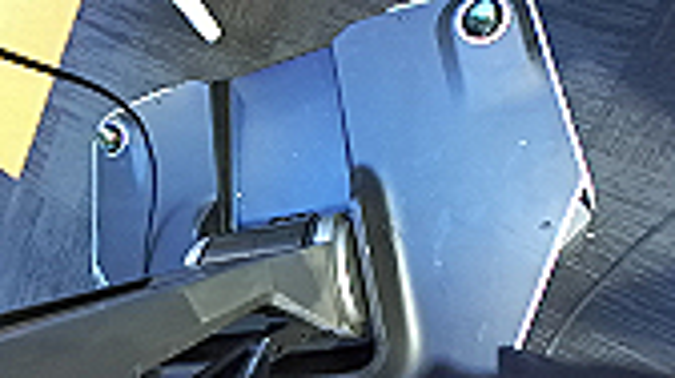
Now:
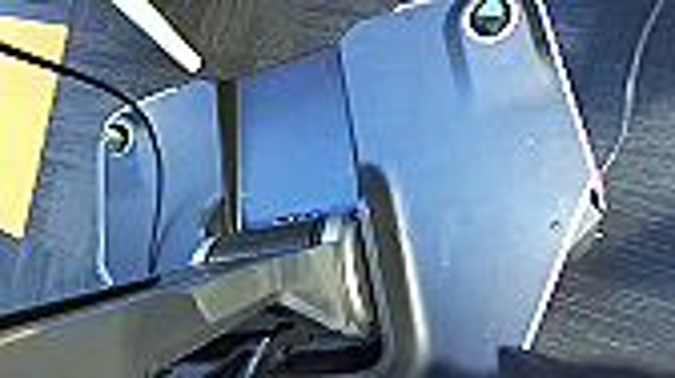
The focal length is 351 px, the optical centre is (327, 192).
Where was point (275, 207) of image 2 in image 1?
[270, 207]
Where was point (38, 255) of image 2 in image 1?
[31, 199]
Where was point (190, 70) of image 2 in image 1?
[208, 39]
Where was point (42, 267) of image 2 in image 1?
[34, 212]
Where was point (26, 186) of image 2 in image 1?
[27, 129]
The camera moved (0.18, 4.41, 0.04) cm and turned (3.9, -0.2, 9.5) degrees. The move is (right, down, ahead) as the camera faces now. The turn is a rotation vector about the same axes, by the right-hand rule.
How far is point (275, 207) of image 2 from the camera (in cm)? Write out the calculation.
Match in image 1: (270, 207)
Lens distortion: small
With the camera's turn undone = (270, 207) rotated by (-3.9, 0.2, -9.5) degrees = (276, 240)
Parallax in y = 240 - 207 = 33 px
Pixels from centre = 240 - 192 = 48 px
Depth = (focal length · move down - pixels from centre · move ahead) / parallax = (351 · 4.41 - 48 · 0.04) / 33 = (1547.91 - 1.92) / 33 = 1545.99 / 33 = 46.8 cm
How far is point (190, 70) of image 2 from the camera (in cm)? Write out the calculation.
Match in image 1: (208, 39)
Lens distortion: small
With the camera's turn undone = (208, 39) rotated by (-3.9, 0.2, -9.5) degrees = (191, 88)
Parallax in y = 88 - 70 = 18 px
Pixels from centre = 88 - 192 = -104 px
Depth = (focal length · move down - pixels from centre · move ahead) / parallax = (351 · 4.41 - (-104) · 0.04) / 18 = (1547.91 - (-4.16)) / 18 = 1552.07 / 18 = 86.2 cm
